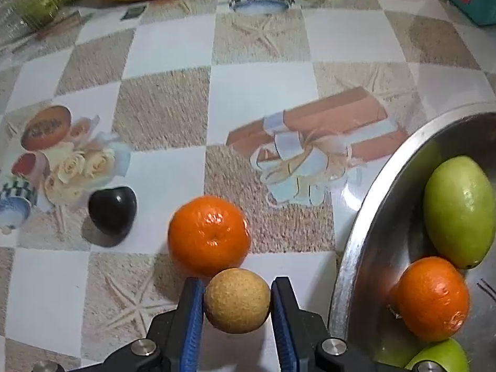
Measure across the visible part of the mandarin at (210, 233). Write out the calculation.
Actual size: about 3.6 cm
Opposite edges: (169, 252), (245, 219)
Size in the image = sqrt((245 - 169)^2 + (252 - 219)^2) = 83 px
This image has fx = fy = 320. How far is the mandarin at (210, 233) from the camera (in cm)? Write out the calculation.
Distance = focal length * actual size / size in the image = 320 * 3.6 / 83 = 13.9 cm
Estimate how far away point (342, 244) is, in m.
0.151
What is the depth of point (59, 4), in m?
0.273
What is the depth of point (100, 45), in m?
0.237
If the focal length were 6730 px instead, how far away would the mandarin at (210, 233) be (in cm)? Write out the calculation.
Distance = focal length * actual size / size in the image = 6730 * 3.6 / 83 = 291.9 cm
